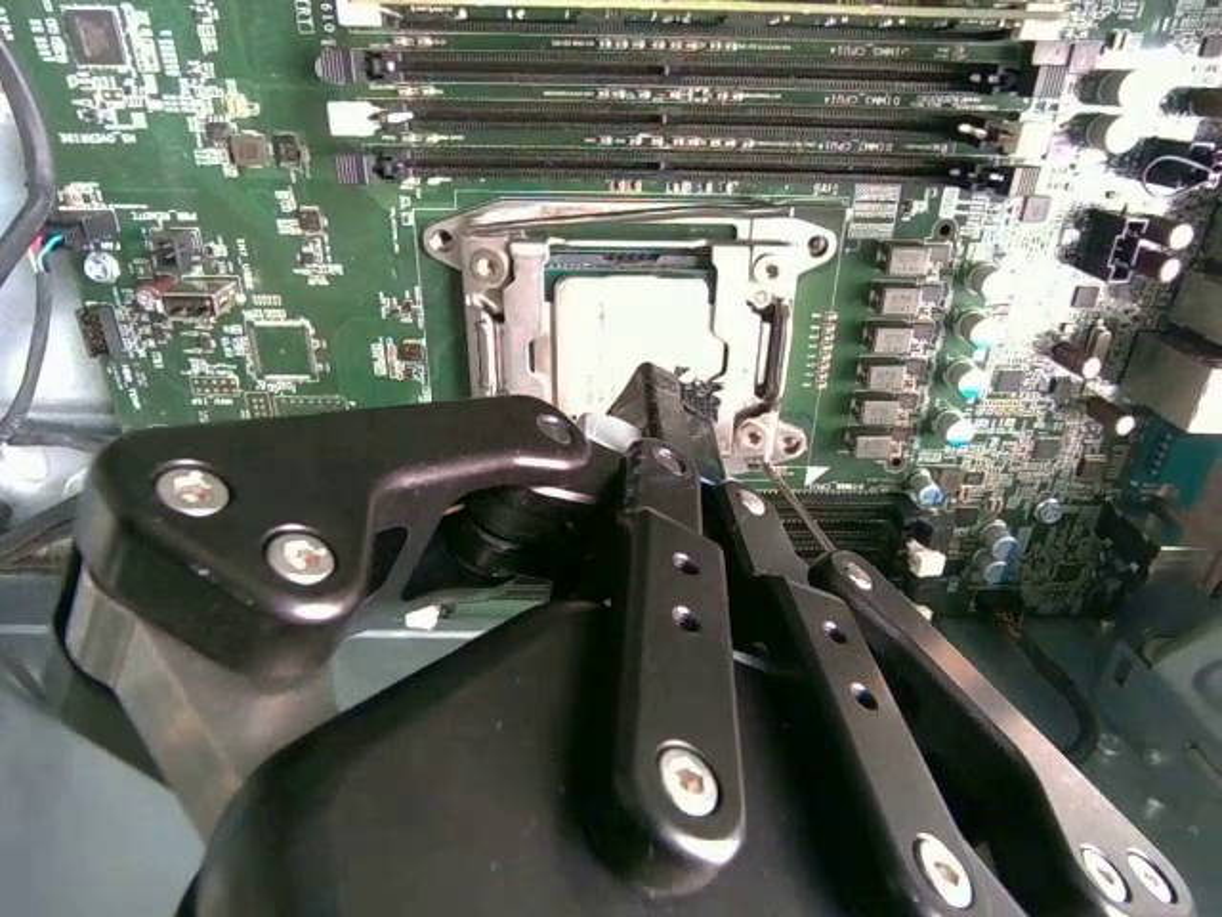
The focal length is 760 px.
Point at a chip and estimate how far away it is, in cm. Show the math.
Position in the image: (96, 29)
Edge pixels: (70, 42), (123, 32)
Size in the image = sqrt((123 - 70)**2 + (42 - 32)**2) = 54 px
Actual size ~ 1.2 cm
Depth = focal length * actual size / size in the image = 760 * 1.2 / 54 = 16.9 cm
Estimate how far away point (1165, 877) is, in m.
0.077
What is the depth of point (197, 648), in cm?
7.0
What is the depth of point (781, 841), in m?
0.069
